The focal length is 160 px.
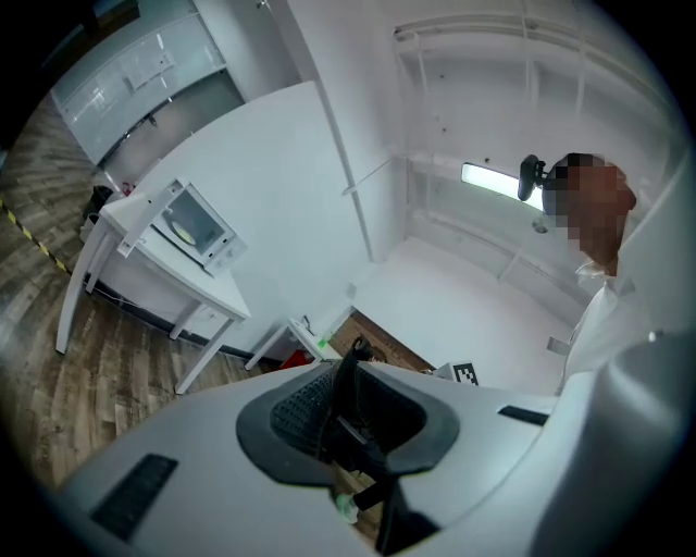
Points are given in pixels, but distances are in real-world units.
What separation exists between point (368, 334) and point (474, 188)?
242.7 centimetres

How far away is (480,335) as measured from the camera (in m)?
1.72

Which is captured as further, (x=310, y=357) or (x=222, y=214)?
(x=310, y=357)

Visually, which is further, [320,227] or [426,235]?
[426,235]

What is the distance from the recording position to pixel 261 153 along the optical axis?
0.88 metres

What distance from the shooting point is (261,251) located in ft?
4.17

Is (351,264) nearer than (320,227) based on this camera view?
No

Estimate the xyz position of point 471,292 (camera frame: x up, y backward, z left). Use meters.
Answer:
(-0.159, -2.024, -1.787)

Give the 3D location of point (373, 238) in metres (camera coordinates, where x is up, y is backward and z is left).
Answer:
(0.584, -2.207, -0.368)

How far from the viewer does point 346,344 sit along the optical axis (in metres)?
2.33

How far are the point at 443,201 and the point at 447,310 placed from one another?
1.55 metres

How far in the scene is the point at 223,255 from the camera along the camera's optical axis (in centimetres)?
71.8

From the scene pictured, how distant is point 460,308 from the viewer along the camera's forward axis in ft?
6.46

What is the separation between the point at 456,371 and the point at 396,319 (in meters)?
2.06

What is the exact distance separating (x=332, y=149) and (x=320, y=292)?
5.142 feet

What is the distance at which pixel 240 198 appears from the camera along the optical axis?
955 millimetres

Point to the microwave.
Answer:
(191, 221)

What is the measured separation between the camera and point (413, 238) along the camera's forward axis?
2.78 metres
